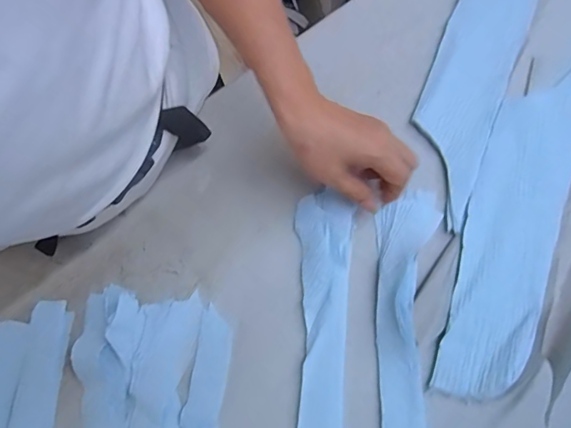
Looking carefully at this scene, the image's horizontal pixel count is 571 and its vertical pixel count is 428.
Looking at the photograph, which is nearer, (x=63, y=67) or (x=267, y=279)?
(x=63, y=67)

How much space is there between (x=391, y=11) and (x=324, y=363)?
42.9cm

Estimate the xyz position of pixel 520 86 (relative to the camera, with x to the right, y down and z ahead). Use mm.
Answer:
(264, -143, 482)

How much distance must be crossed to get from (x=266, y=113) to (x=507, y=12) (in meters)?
0.31

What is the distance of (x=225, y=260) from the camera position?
0.46 meters

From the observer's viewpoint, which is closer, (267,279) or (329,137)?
(329,137)

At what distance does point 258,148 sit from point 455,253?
23.8 centimetres

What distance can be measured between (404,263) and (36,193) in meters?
0.30

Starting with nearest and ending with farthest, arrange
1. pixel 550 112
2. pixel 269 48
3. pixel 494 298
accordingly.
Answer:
pixel 269 48 < pixel 494 298 < pixel 550 112

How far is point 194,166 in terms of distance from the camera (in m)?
0.49

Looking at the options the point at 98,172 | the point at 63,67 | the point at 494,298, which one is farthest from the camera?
the point at 494,298

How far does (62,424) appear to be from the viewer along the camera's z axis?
412 millimetres

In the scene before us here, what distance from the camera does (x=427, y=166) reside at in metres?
0.47

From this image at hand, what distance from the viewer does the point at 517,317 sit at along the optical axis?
39.8 centimetres

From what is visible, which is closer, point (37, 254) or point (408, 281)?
point (408, 281)

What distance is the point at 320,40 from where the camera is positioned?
20.76 inches

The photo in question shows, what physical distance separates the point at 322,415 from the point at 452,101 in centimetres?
36.0

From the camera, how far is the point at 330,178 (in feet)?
1.29

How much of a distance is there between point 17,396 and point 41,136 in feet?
0.97

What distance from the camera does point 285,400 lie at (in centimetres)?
40.3

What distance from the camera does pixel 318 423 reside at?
393mm

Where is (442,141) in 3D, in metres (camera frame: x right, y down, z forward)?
(0.170, -0.079, 0.468)

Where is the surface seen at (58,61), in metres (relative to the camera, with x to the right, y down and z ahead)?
(-0.125, -0.084, 0.246)
